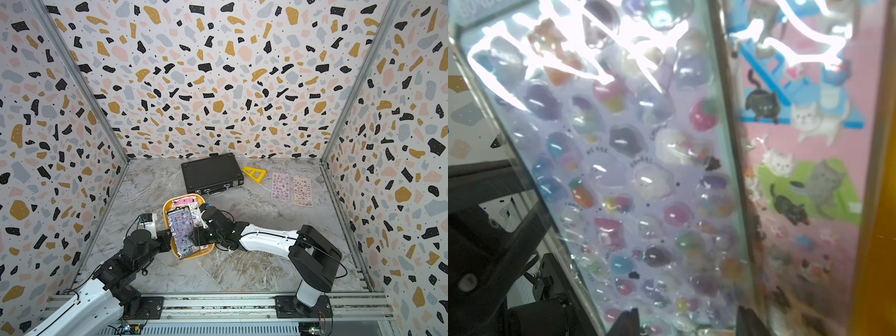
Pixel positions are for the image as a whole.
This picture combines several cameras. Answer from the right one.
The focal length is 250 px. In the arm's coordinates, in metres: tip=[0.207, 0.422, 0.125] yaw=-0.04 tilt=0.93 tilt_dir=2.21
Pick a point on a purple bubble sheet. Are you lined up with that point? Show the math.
Purple bubble sheet: at (629, 150)
Going straight down, the gripper lands at: (727, 308)
Offset right in the image ≈ -0.004 m
Offset up in the image ≈ 0.058 m
Image right, in the arm's axes = (cos(yaw), sin(yaw)) = (cos(-0.04), sin(-0.04)) = (0.999, -0.040)
Image up, in the arm's axes = (-sin(yaw), cos(yaw)) = (0.040, 0.999)
Move = offset right · image right + offset up · image up = -0.004 · (0.999, -0.040) + 0.058 · (0.040, 0.999) = (-0.002, 0.058) m
New position = tip + move = (0.207, 0.422) + (-0.002, 0.058) = (0.205, 0.480) m
Distance to move = √((-0.002)² + 0.058²) = 0.058 m
Lined up (within 0.02 m)? 0.058 ≥ 0.02, so no
